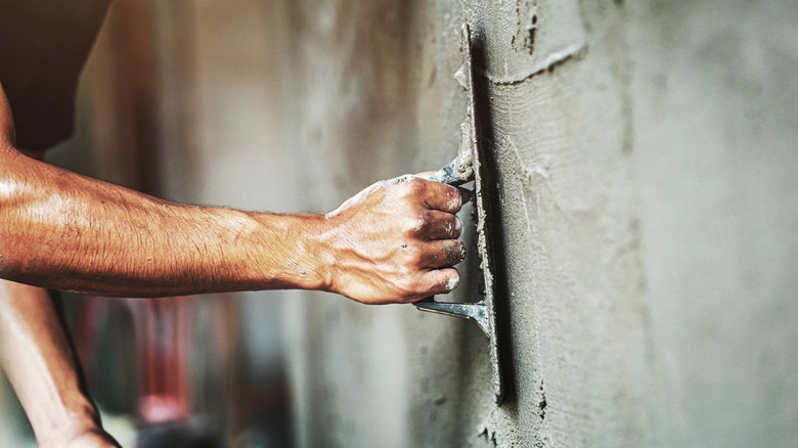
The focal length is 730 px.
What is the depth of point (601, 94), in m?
0.425
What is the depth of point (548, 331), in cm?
49.2
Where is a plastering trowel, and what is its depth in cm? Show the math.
Location: (458, 177)
Opposite edges: (464, 24), (498, 401)
Apparent size = √((498 − 464)² + (401 − 24)²) = 379 px
Real size ≈ 27.0 cm
Distance = focal length × real size / apparent size = 730 × 27.0 / 379 = 52.0 cm
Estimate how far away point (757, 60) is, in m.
0.358
